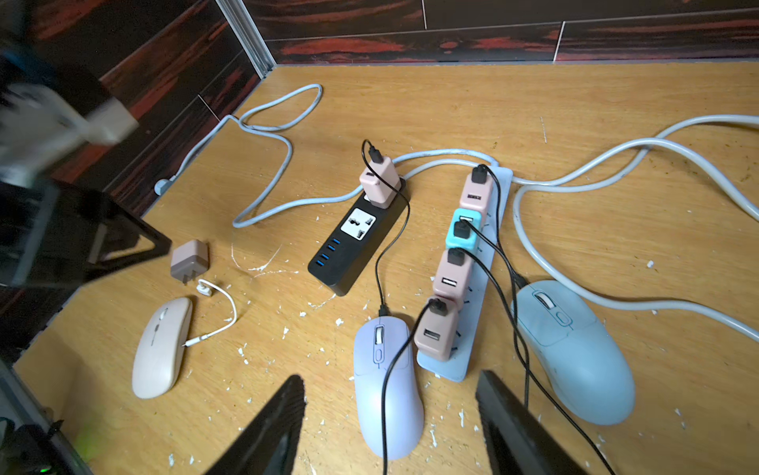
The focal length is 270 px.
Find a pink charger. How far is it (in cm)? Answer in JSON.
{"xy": [190, 259], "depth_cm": 37.3}
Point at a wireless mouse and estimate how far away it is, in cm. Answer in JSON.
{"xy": [162, 347], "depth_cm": 31.8}
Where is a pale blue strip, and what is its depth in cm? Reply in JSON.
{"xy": [448, 368], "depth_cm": 23.2}
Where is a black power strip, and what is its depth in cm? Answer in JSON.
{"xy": [333, 279], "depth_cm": 29.8}
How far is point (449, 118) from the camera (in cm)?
42.7
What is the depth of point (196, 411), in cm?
29.4
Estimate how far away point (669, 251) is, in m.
0.259
